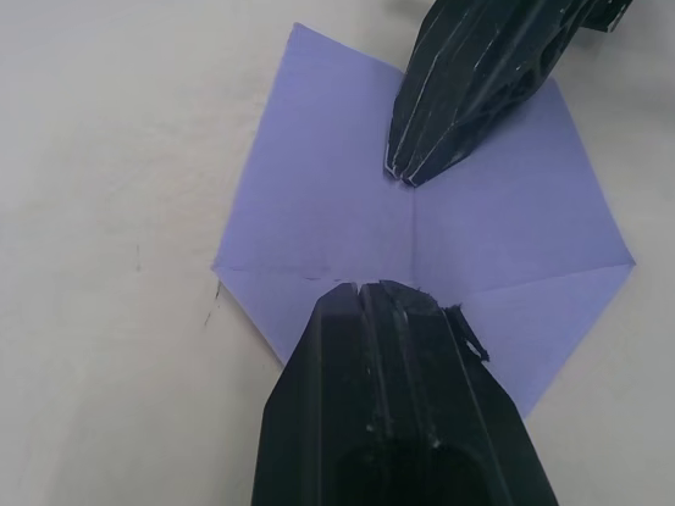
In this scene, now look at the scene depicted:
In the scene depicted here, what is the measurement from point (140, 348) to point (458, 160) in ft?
0.274

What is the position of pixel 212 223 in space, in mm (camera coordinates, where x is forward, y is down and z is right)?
(117, -7, -30)

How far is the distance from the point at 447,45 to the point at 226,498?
0.343 feet

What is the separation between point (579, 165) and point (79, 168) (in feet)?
0.437

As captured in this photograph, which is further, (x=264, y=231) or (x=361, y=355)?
(x=264, y=231)

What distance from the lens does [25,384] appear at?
0.330 feet

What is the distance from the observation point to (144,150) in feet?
0.448

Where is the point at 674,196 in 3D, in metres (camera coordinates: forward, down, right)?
(0.116, -0.014, 0.081)

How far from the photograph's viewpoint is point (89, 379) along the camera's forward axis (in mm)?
100

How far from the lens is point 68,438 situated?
0.309 ft

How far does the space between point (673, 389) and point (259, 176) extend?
9.7 centimetres

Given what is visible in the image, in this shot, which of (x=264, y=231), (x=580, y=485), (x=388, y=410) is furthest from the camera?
(x=264, y=231)

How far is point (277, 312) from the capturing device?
9.6 cm

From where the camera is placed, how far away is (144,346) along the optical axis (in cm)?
10.2

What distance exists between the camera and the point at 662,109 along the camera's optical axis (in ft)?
0.434

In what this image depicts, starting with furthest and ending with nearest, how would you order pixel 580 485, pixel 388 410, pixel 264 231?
pixel 264 231 → pixel 580 485 → pixel 388 410

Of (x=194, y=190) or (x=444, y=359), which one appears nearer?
(x=444, y=359)

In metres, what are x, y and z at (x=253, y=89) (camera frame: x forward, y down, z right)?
(0.147, -0.050, -0.026)

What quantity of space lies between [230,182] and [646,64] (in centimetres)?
12.7

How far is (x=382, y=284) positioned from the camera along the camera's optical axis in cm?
8.4

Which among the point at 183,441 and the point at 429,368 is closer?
the point at 429,368

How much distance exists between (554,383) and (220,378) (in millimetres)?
63

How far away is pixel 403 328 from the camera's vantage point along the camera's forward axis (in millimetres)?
69
